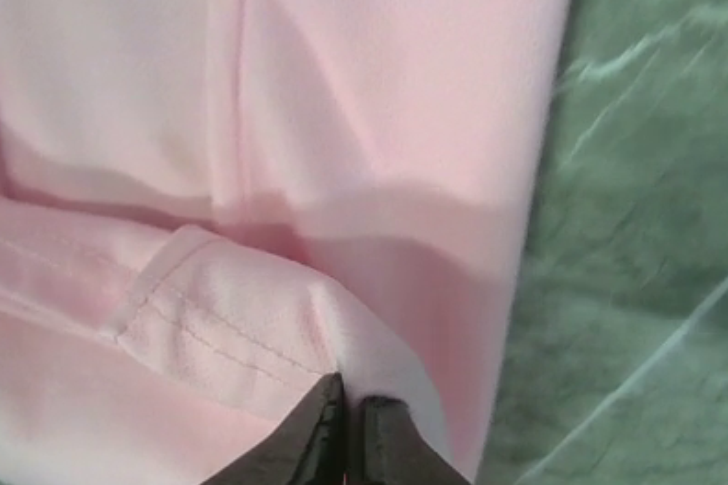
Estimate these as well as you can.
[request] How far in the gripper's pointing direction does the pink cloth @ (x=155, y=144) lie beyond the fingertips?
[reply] 7.2 cm
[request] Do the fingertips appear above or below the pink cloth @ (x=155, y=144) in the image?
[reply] below
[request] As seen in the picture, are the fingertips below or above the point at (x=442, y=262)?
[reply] below
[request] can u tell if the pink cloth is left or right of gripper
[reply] left
